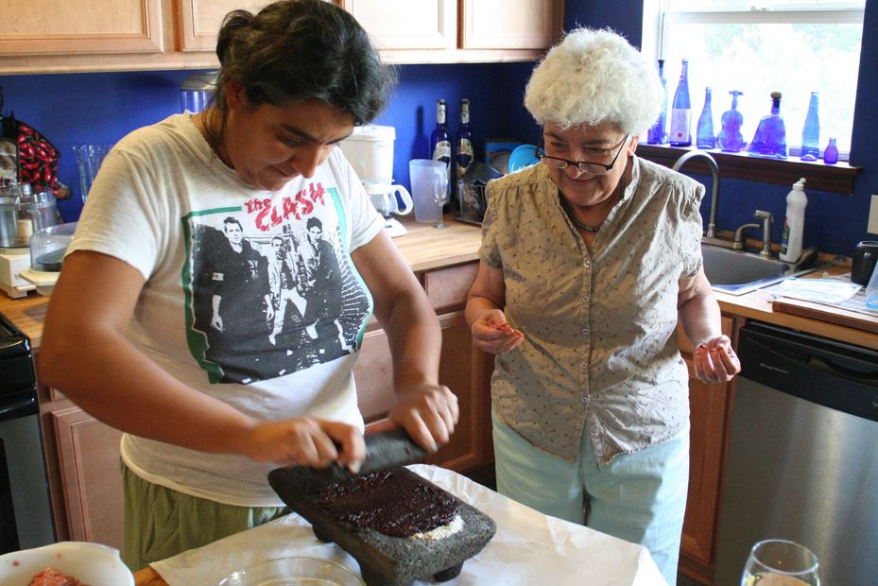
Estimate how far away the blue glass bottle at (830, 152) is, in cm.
254.9
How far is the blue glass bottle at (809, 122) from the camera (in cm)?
260.2
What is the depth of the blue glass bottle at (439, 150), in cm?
318.2
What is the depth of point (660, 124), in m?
2.967
